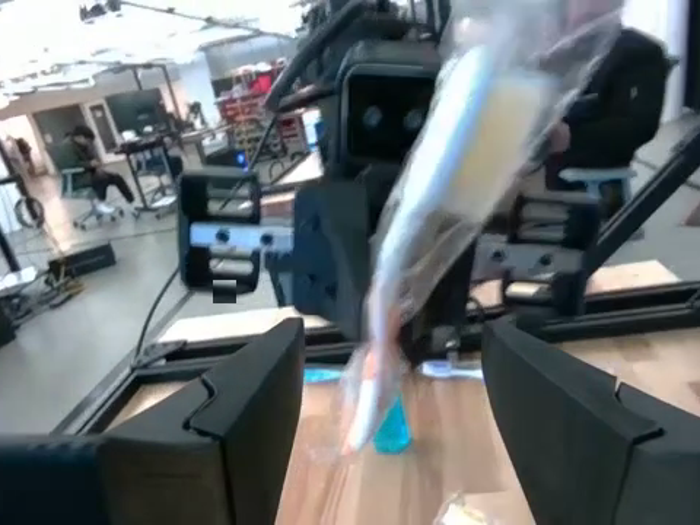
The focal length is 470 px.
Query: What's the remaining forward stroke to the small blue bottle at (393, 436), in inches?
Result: Looks like 10.2 in.
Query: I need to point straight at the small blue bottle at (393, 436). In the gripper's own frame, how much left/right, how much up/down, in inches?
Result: It's 0.9 in to the right and 9.5 in down.
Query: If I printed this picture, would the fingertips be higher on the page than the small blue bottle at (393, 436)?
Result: Yes.
